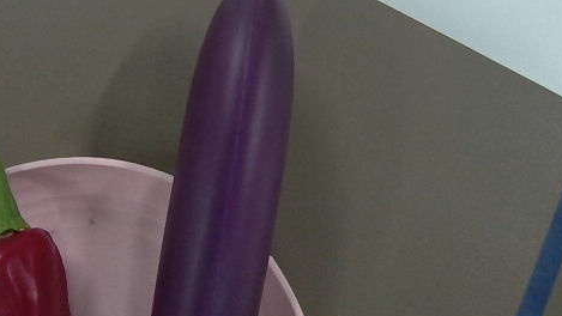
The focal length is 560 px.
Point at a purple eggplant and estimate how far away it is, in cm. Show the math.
Location: (231, 152)
Opposite edges: (177, 168), (280, 185)
Apparent span = sqrt((280 - 177)^2 + (185 - 168)^2) = 104 px
Real span: about 3.8 cm
Distance = focal length * real span / apparent span = 560 * 3.8 / 104 = 20.5 cm
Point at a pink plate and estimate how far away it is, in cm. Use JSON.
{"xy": [101, 207], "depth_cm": 25.0}
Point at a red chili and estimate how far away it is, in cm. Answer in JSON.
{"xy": [11, 275], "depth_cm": 20.8}
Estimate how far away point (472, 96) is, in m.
0.28
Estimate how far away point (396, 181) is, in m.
0.27
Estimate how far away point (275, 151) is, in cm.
20.0
